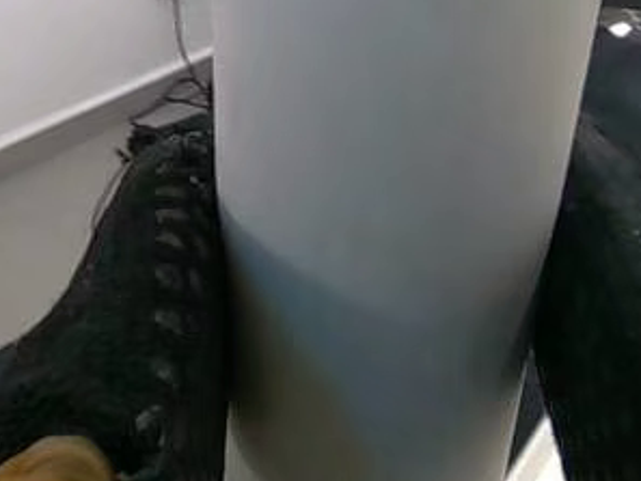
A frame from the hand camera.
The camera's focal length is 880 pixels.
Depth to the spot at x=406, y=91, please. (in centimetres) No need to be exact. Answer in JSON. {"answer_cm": 6}
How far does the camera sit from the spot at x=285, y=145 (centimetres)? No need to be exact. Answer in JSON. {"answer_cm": 7}
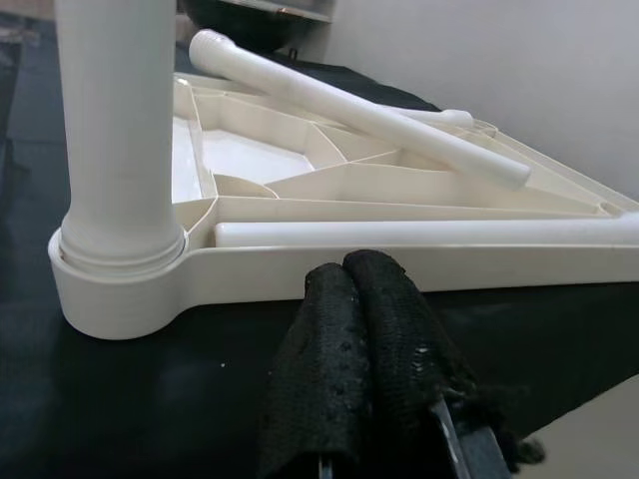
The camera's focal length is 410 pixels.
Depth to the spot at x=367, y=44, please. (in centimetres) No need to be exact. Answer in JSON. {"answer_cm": 89}
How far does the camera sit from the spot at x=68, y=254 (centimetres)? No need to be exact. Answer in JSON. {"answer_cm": 16}
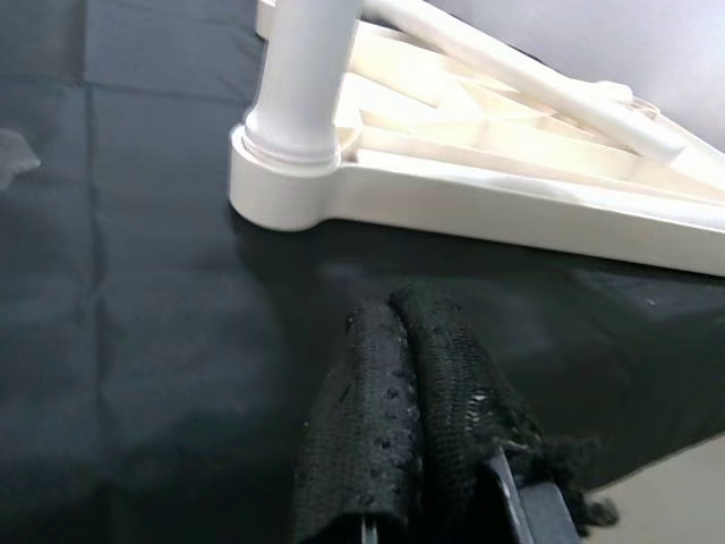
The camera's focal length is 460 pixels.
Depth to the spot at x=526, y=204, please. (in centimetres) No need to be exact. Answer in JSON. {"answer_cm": 26}
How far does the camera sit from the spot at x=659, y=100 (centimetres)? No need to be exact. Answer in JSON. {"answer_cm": 63}
